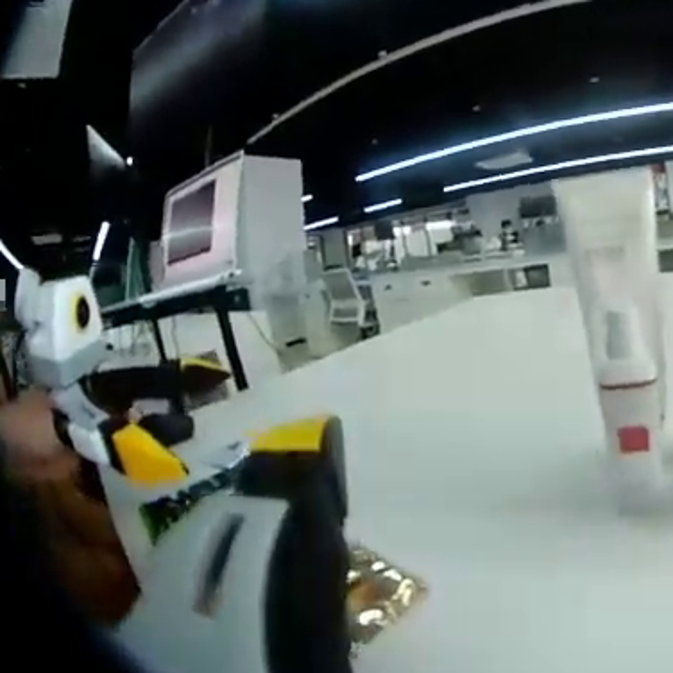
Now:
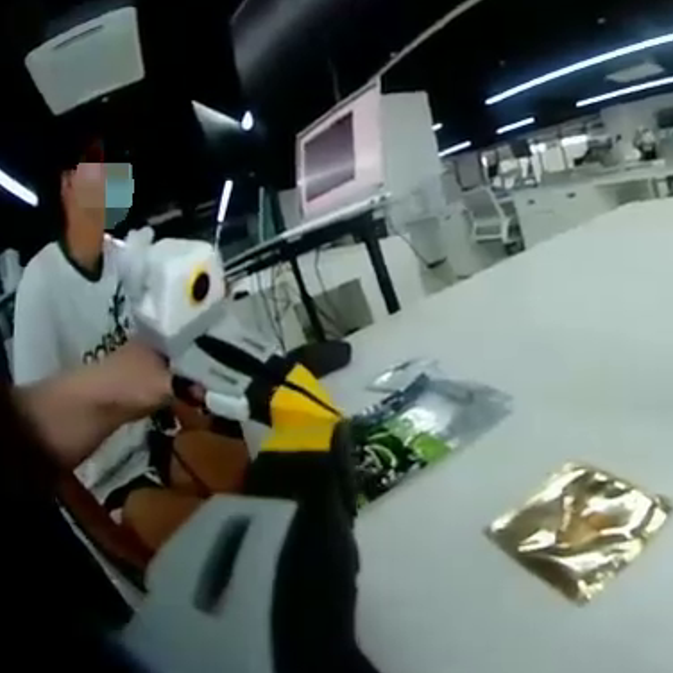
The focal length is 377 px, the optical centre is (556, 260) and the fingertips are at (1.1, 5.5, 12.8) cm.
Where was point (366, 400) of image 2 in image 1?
[203, 472]
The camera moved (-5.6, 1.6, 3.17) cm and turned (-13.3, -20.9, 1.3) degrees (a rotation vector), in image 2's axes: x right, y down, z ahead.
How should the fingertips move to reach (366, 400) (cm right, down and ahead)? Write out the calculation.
Same point in image 1: (203, 472)
Lens distortion: too large to triangulate
Depth by eye: about 28.8 cm
Right of the camera: about -17.0 cm
Down from the camera: about 12.5 cm
From the fingertips = (right, down, depth) - fingertips = (-17.0, 12.5, 28.8) - (1.1, 5.5, 12.8) = (-18.1, 7.0, 16.0) cm
Between the fingers? no
